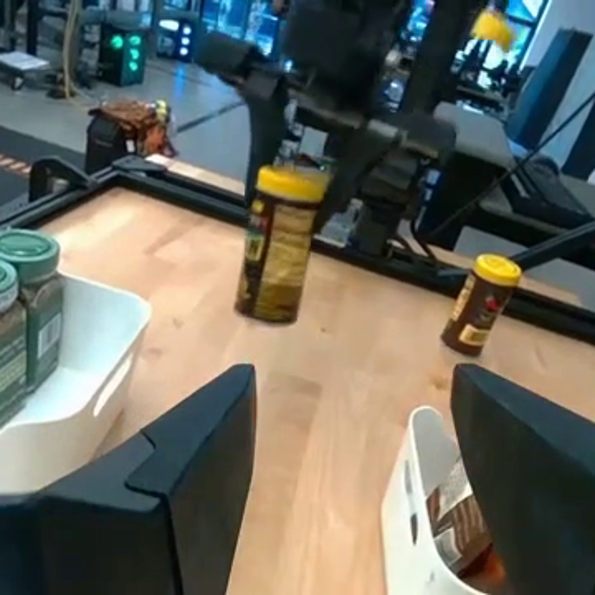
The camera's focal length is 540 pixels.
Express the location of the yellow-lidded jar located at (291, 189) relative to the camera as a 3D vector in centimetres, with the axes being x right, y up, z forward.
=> (-0.7, 7.4, 35.0)
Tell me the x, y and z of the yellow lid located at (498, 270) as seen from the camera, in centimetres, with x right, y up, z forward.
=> (20.5, 3.4, 56.0)
